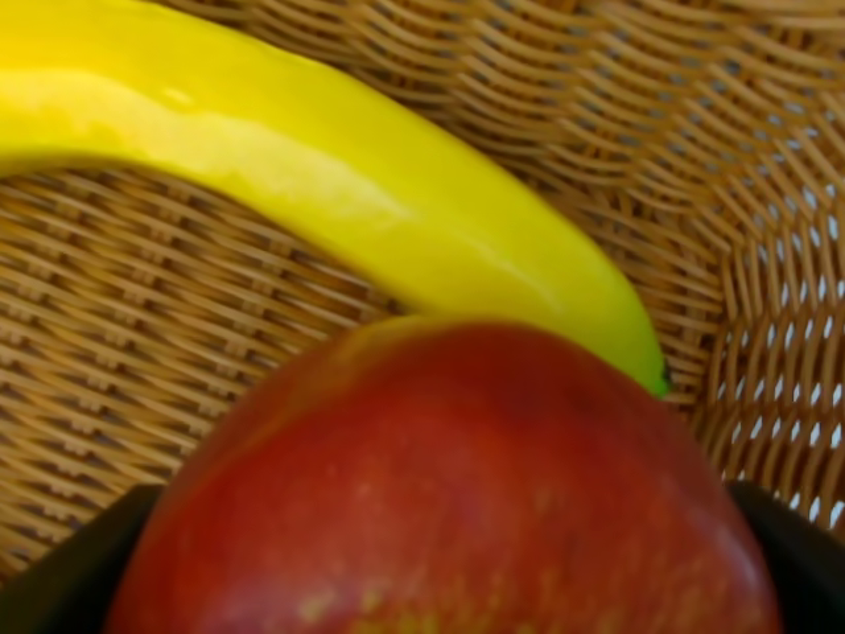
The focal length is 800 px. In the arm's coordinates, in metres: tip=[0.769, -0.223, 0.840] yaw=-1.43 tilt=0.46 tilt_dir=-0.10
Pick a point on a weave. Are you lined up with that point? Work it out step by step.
Weave: pixel (131, 371)
Spot straight below the gripper: (442, 519)
Offset right in the image ≈ -0.059 m
Offset up in the image ≈ 0.021 m
Image right, in the arm's axes = (cos(yaw), sin(yaw)) = (cos(-1.43), sin(-1.43)) = (0.140, -0.990)
Image up, in the arm's axes = (-sin(yaw), cos(yaw)) = (0.990, 0.140)
Move = offset right × image right + offset up × image up = -0.059 × (0.140, -0.990) + 0.021 × (0.990, 0.140) = (0.013, 0.061) m
New position = tip + move = (0.769, -0.223) + (0.013, 0.061) = (0.782, -0.162) m
Distance to move = √(0.013² + 0.061²) = 0.062 m
Lined up (within 0.02 m)? 0.062 ≥ 0.02, so no
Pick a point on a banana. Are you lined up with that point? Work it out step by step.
Banana: pixel (330, 172)
Spot straight below the gripper: (442, 519)
Offset right in the image ≈ -0.016 m
Offset up in the image ≈ 0.059 m
Image right, in the arm's axes = (cos(yaw), sin(yaw)) = (cos(-1.43), sin(-1.43)) = (0.140, -0.990)
Image up, in the arm's axes = (-sin(yaw), cos(yaw)) = (0.990, 0.140)
Move = offset right × image right + offset up × image up = -0.016 × (0.140, -0.990) + 0.059 × (0.990, 0.140) = (0.056, 0.024) m
New position = tip + move = (0.769, -0.223) + (0.056, 0.024) = (0.825, -0.199) m
Distance to move = √(0.056² + 0.024²) = 0.061 m
Lined up (within 0.02 m)? 0.061 ≥ 0.02, so no
